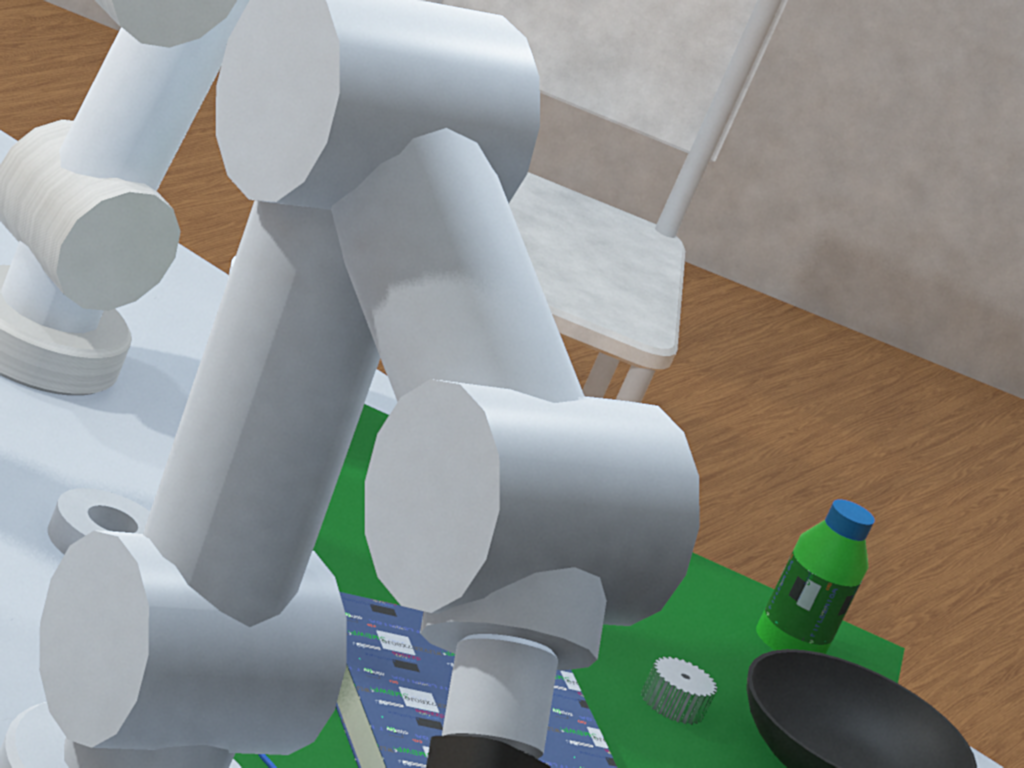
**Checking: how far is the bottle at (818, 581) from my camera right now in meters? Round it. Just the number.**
2.4

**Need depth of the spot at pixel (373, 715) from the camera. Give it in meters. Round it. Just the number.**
2.1

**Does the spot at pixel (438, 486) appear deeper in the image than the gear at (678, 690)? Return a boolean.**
False

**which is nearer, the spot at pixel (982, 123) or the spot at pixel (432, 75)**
spot at pixel (432, 75)

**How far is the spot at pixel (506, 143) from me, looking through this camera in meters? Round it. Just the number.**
1.8

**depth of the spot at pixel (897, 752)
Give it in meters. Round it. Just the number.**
2.4

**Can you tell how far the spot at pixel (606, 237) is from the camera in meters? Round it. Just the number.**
4.5

